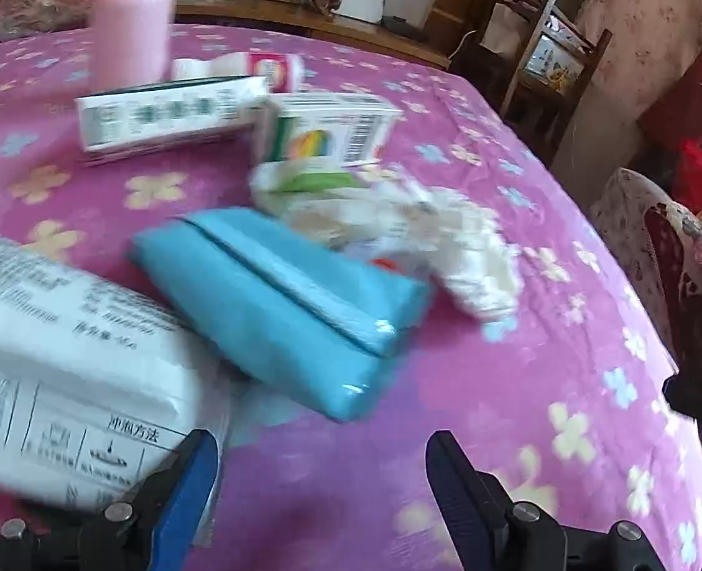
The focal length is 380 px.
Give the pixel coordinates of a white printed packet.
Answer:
(28, 360)

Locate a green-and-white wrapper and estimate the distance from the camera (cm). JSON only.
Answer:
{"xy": [314, 180], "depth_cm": 19.9}

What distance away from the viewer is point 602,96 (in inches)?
49.73

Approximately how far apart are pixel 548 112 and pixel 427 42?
0.58 m

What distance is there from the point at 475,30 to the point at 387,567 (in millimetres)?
1855

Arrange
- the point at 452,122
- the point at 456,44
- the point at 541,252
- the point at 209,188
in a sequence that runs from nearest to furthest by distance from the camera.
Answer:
the point at 209,188, the point at 541,252, the point at 452,122, the point at 456,44

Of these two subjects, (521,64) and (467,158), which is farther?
(521,64)

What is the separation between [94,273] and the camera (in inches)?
5.85

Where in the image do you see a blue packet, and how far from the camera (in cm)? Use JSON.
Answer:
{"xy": [283, 310], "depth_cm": 11.8}

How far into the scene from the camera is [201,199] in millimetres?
203

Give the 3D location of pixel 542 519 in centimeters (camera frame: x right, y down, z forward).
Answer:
(4.4, 4.9, 6.5)

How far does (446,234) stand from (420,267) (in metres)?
0.02

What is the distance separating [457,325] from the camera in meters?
0.20

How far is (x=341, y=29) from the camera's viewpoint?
45.17 inches

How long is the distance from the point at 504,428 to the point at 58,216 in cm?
25.9

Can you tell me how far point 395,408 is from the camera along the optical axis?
0.15m

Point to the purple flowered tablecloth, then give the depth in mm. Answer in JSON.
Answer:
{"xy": [332, 534], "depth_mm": 111}

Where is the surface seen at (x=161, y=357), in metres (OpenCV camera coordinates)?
(-0.055, 0.020, 0.101)

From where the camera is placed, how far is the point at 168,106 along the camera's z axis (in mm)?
186

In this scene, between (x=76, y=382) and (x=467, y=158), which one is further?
(x=467, y=158)

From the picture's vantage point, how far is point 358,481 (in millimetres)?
128
